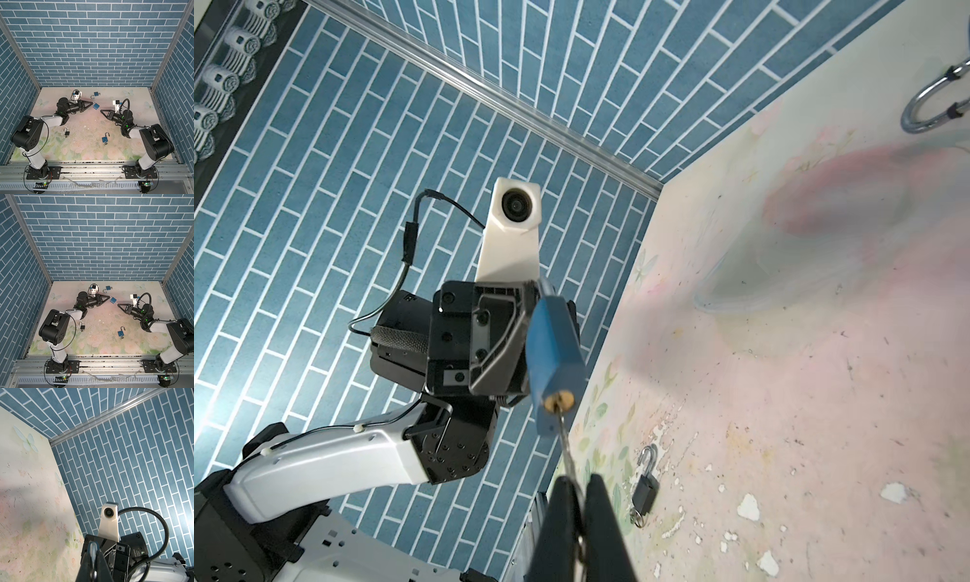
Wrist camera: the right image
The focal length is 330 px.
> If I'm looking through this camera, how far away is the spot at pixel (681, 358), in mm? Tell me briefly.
Approximately 423 mm.
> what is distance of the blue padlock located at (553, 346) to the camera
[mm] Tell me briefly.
110 mm.
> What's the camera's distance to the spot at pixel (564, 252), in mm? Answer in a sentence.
It's 777 mm away.
